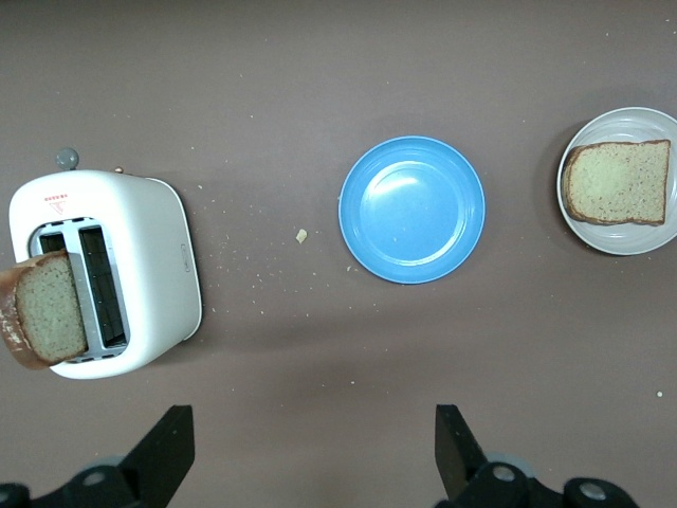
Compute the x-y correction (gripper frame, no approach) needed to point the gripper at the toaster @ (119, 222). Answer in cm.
left by 22.1 / up by 7.6

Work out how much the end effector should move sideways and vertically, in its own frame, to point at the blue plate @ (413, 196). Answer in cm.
right by 10.8 / up by 11.2

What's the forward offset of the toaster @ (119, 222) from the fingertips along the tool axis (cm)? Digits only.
26.4

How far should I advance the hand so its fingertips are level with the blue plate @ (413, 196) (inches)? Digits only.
16.4

